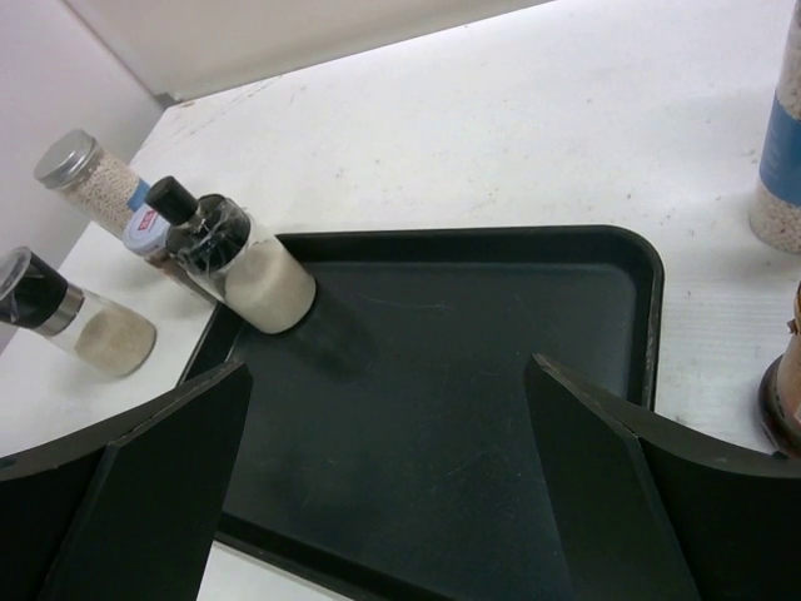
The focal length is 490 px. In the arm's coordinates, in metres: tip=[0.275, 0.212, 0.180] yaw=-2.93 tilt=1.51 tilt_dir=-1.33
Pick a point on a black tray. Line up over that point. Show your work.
Black tray: at (388, 478)
Spot straight below the gripper: (519, 498)
Gap right in the picture ≈ -0.078 m
Gap up in the picture ≈ 0.021 m
Picture right, in the arm's axes = (cos(yaw), sin(yaw)) = (cos(-2.93), sin(-2.93)) = (-0.978, -0.210)
Picture up, in the arm's axes = (-sin(yaw), cos(yaw)) = (0.210, -0.978)
Move = gap right × picture right + gap up × picture up = -0.078 × (-0.978, -0.210) + 0.021 × (0.210, -0.978) = (0.081, -0.004) m
Target = tip + move = (0.275, 0.212) + (0.081, -0.004) = (0.356, 0.208) m
Length of the move = √(0.081² + (-0.004)²) = 0.081 m
Lined up before the move (within 0.02 m)? 0.081 ≥ 0.02, so no
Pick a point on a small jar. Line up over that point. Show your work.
Small jar: at (102, 332)
Spot straight below the gripper: (519, 498)
Gap right in the picture ≈ -0.335 m
Gap up in the picture ≈ 0.166 m
Picture right, in the arm's axes = (cos(yaw), sin(yaw)) = (cos(-2.93), sin(-2.93)) = (-0.978, -0.210)
Picture up, in the arm's axes = (-sin(yaw), cos(yaw)) = (0.210, -0.978)
Move = gap right × picture right + gap up × picture up = -0.335 × (-0.978, -0.210) + 0.166 × (0.210, -0.978) = (0.362, -0.092) m
Target = tip + move = (0.275, 0.212) + (0.362, -0.092) = (0.637, 0.120) m
Length of the move = √(0.362² + (-0.092)²) = 0.374 m
Lined up before the move (within 0.02 m)? 0.374 ≥ 0.02, so no
